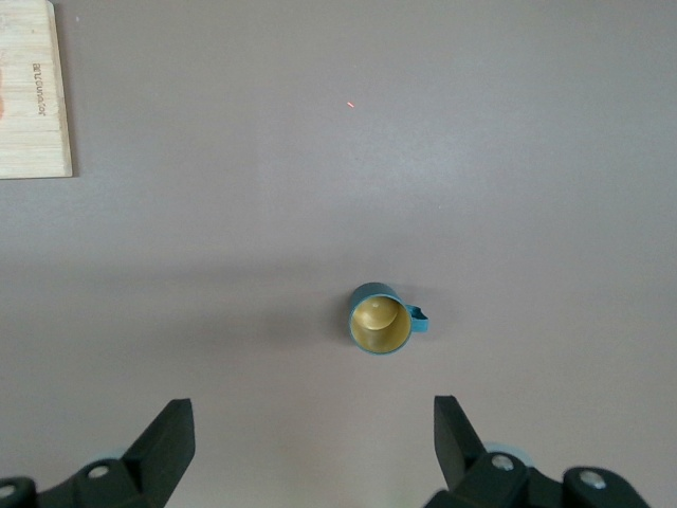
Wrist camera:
[INFO] the surface at (505, 19) camera range (centimeters): 55.9
[INFO] d(the surface at (580, 401), the surface at (252, 464)) (centimeters): 52.7
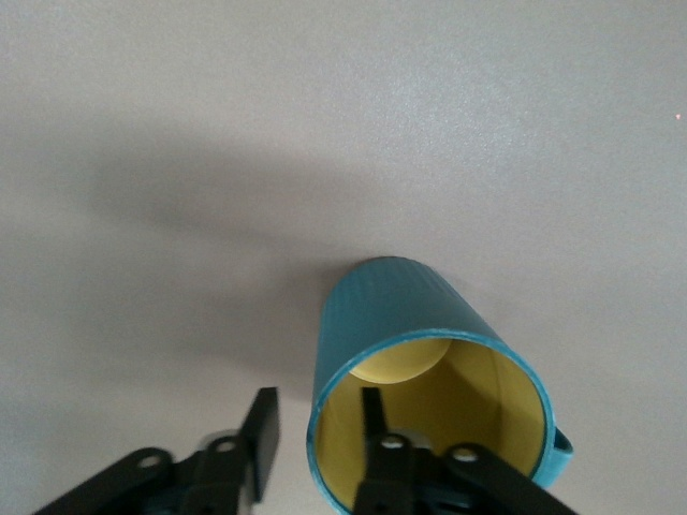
[INFO] the surface at (560, 380) camera range (centimeters): 23.3
[INFO] d(the surface at (592, 459), the surface at (560, 380)) (centimeters): 6.1
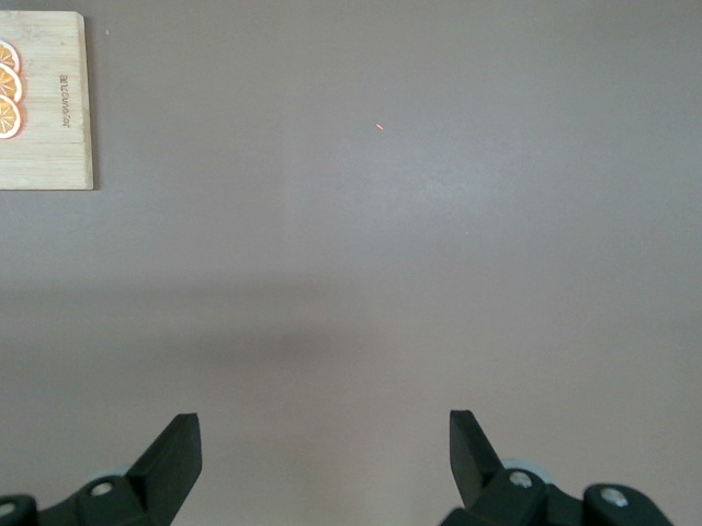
[INFO] the surface at (664, 466) camera range (centimeters): 64.2
[INFO] d(the surface at (344, 169), the surface at (414, 195)) (centimeters): 10.5
